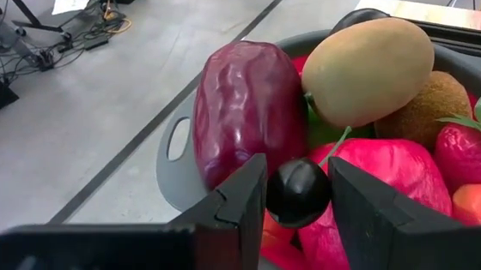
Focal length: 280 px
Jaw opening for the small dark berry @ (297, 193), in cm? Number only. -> 2.4
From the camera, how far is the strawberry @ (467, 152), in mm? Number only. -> 128
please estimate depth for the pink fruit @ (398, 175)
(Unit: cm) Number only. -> 11.4
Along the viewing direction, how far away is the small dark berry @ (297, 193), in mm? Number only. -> 94
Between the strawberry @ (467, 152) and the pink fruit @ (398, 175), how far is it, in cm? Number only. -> 4.2
